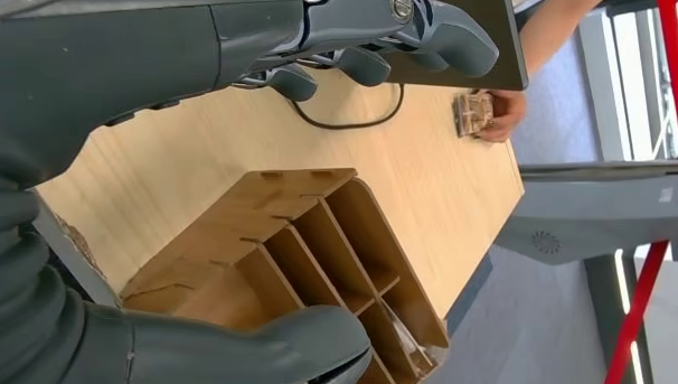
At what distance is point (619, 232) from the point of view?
101.0 centimetres

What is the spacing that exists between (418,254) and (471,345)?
1181 millimetres

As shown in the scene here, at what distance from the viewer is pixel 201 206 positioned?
326mm

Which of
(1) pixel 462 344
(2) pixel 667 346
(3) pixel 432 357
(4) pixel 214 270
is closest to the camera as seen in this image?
(4) pixel 214 270

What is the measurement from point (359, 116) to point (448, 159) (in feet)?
0.493

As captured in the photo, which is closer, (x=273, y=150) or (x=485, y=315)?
(x=273, y=150)

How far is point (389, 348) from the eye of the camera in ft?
1.099

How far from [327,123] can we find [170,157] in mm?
141

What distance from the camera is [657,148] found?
8.037 ft

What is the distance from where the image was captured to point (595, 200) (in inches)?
42.59

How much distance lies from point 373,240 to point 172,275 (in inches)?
4.68

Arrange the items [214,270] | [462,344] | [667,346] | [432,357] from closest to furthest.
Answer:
[214,270] < [432,357] < [462,344] < [667,346]

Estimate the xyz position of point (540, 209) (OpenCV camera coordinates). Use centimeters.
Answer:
(48.3, 4.3, 113.5)

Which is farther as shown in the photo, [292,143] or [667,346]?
[667,346]

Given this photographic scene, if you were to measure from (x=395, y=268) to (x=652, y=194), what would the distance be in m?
0.946

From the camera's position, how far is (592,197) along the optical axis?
1.098 metres

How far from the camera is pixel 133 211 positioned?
0.965ft

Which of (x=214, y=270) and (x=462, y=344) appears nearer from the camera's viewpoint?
(x=214, y=270)

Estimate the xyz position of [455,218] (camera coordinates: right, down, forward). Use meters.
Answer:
(0.134, 0.031, 0.550)

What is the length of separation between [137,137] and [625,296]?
2.612 m

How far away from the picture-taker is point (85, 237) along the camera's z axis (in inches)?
10.84

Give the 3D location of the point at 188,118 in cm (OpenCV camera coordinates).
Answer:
(-9.7, -4.8, 31.8)

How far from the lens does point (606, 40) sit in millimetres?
2225
